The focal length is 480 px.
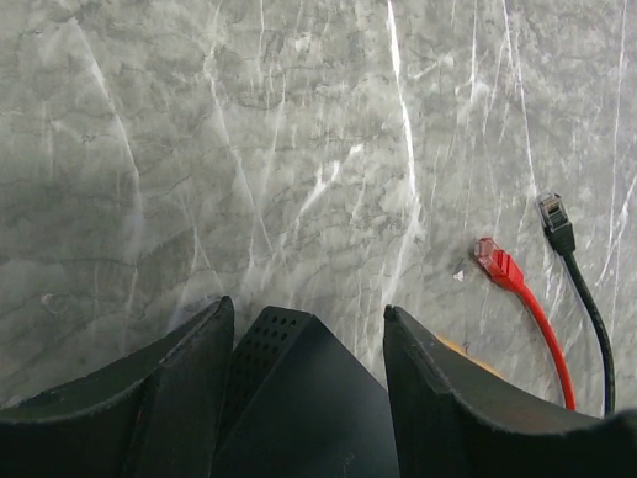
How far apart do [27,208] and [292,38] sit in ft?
0.343

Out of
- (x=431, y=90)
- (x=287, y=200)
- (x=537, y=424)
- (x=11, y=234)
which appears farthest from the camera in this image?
(x=431, y=90)

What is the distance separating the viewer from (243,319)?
160 millimetres

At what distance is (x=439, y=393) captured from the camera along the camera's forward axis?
0.080 m

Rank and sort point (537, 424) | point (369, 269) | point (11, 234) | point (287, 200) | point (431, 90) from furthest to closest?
point (431, 90), point (369, 269), point (287, 200), point (11, 234), point (537, 424)

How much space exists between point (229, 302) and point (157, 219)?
3.2cm

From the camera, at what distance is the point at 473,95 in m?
0.247

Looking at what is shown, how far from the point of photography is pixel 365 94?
0.648 ft

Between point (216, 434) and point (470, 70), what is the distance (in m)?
0.209

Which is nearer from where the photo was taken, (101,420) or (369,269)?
(101,420)

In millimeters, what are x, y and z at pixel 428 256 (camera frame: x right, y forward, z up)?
(51, 222, -8)

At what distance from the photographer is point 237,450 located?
13.0 centimetres

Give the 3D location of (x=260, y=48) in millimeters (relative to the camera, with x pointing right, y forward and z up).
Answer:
(-20, 166, 65)

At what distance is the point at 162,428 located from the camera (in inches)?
3.36

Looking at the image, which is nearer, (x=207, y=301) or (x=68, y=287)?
(x=68, y=287)

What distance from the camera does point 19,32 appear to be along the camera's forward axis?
4.78 inches

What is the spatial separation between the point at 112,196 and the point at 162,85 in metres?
0.036

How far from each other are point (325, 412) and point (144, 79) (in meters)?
0.113

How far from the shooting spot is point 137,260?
13.9 centimetres

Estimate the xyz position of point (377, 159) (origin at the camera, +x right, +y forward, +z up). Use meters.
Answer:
(0.025, 0.202, 0.033)

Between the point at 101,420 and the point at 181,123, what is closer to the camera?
the point at 101,420

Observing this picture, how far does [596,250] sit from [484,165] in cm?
15.8

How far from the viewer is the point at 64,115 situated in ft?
0.418
